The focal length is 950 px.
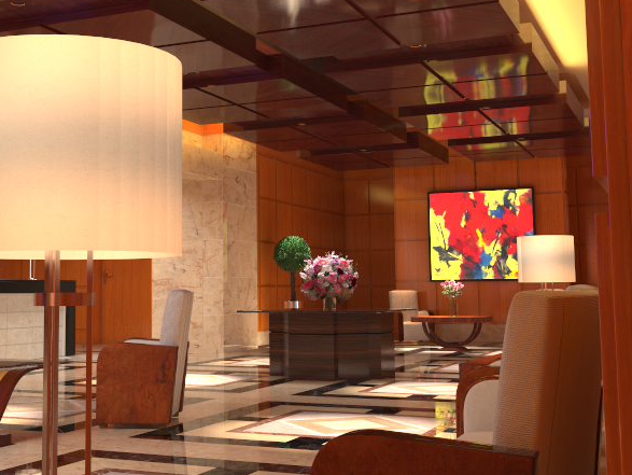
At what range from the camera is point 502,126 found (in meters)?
13.9

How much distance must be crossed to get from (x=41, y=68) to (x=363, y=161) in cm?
1613

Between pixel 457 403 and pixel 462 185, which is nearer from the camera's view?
pixel 457 403

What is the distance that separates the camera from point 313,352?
1033 cm

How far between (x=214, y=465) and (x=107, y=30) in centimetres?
457

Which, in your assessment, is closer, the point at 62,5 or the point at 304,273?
the point at 62,5

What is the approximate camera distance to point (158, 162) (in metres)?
1.27

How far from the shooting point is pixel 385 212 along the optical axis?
21421mm

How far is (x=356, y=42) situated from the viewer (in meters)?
8.99

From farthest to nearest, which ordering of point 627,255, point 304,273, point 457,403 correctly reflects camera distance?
point 304,273
point 457,403
point 627,255

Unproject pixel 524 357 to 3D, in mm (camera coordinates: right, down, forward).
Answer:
(501, 287, 2372)

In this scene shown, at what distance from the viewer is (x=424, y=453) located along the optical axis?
2.35 m

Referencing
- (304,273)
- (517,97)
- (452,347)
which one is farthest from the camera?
(452,347)

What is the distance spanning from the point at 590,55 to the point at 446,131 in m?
13.1

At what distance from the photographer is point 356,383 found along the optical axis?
32.7 ft

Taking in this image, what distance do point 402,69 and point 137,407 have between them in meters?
5.10

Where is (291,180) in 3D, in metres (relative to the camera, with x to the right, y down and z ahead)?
(-0.49, -1.13, 18.79)

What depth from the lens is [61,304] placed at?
1.30 meters

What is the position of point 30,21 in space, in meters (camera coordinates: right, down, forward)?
(-2.51, -1.91, 8.17)

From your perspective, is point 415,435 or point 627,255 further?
point 415,435

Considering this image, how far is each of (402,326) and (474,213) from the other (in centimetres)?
262

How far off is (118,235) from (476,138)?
1465cm

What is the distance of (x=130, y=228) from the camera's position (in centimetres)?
123
